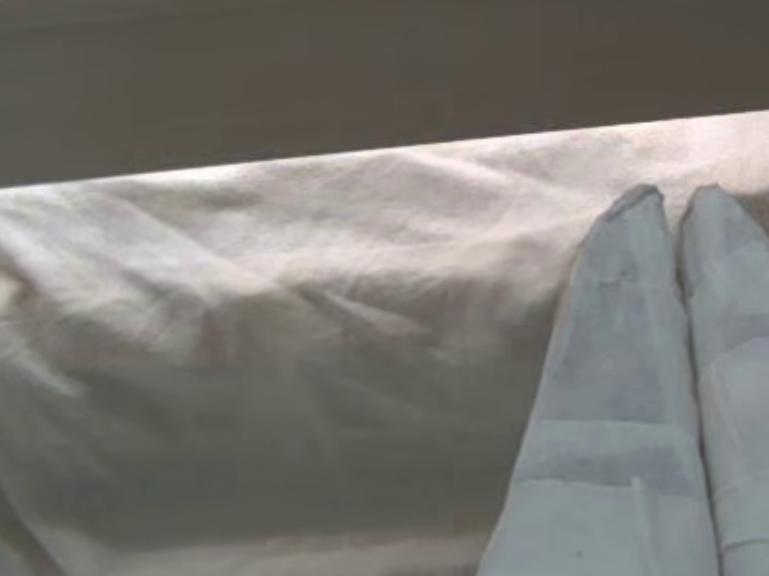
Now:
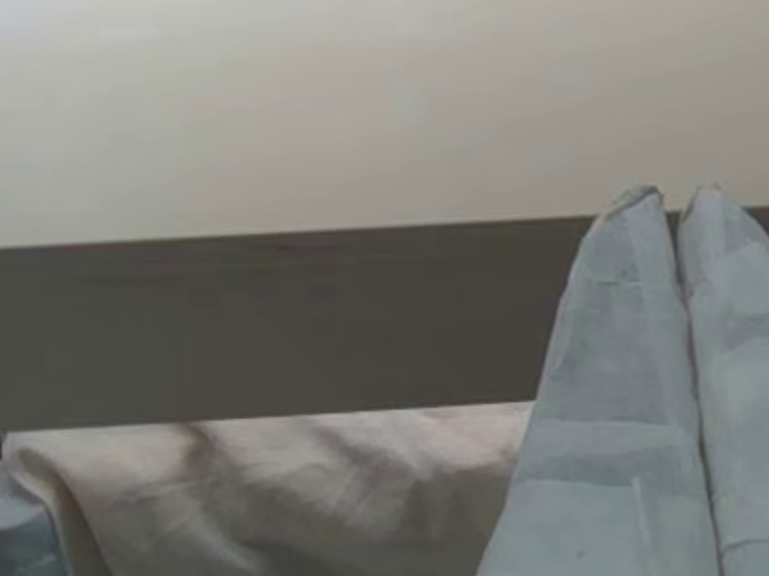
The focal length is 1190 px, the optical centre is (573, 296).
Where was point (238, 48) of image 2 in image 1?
out of view
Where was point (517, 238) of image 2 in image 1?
[129, 3]
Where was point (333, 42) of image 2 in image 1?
out of view
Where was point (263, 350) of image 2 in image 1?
out of view
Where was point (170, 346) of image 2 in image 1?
out of view
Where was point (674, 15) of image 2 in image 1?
out of view
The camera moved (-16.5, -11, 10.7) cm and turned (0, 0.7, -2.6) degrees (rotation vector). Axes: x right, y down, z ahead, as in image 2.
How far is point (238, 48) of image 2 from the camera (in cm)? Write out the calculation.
Same point in image 1: out of view, so can't triangulate
Estimated depth ~ 43.9 cm
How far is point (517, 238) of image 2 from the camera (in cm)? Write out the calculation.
Same point in image 1: (129, 3)
Lens distortion: small
With the camera's turn undone = (129, 3) rotated by (0, -0.7, 2.6) degrees = (126, -19)
Shift in x = 126 - 517 = -391 px
Pixels from centre = 126 - 573 = -447 px
Depth = (focal length * move right - pixels from centre * move ahead) / shift = (1190 * (-16.5) - (-447) * 10.7) / (-391) = (-19635 - (-4782.9)) / (-391) = -14852.1 / (-391) = 38.0 cm
